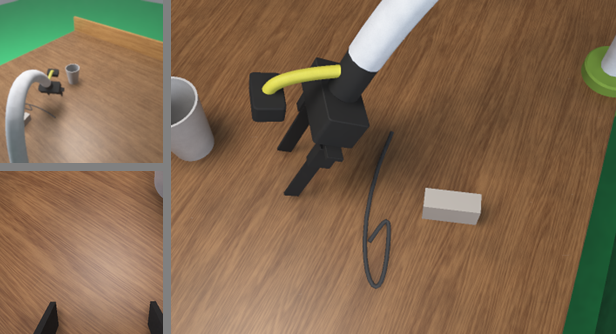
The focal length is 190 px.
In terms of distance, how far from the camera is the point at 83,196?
0.189 metres

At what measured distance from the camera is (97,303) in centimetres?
15.0

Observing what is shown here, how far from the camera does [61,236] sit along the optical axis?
177 mm

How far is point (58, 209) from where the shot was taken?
18.8 centimetres
